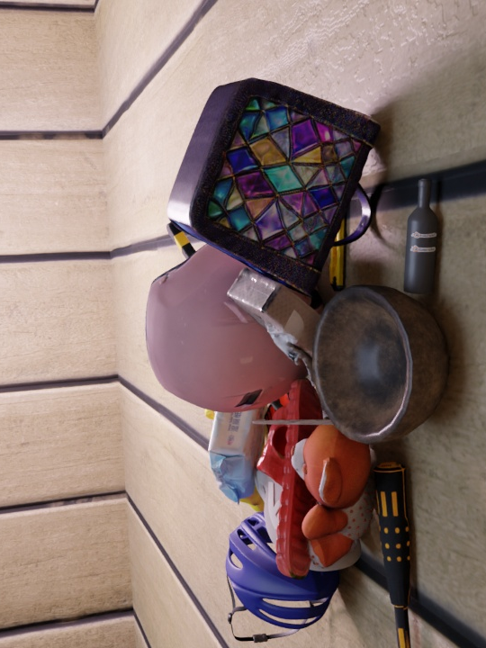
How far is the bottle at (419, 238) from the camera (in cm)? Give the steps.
Opposite edges: (427, 178), (418, 298)
Real span across the line of sight ≈ 12.0 cm
Span in pixels = √((427 − 418)² + (298 − 178)²) = 120 px
Focal length ≈ 830 px
Depth = focal length × real span ÷ span in pixels = 830 × 12.0 ÷ 120 = 83.0 cm
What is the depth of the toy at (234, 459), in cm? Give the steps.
Opposite edges: (260, 408), (256, 511)
Real span across the line of sight ≈ 16.9 cm
Span in pixels = √((260 − 256)² + (511 − 408)²) = 103 px
Depth = focal length × real span ÷ span in pixels = 830 × 16.9 ÷ 103 = 136.2 cm
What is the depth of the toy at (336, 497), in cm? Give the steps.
Opposite edges: (328, 424), (328, 570)
Real span across the line of sight ≈ 16.9 cm
Span in pixels = 570 − 424 = 146 px
Depth = focal length × real span ÷ span in pixels = 830 × 16.9 ÷ 146 = 96.1 cm
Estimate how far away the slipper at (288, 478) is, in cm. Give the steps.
Opposite edges: (298, 380), (284, 575)
Real span across the line of sight ≈ 23.9 cm
Span in pixels = √((298 − 284)² + (575 − 380)²) = 196 px
Depth = focal length × real span ÷ span in pixels = 830 × 23.9 ÷ 196 = 101.2 cm
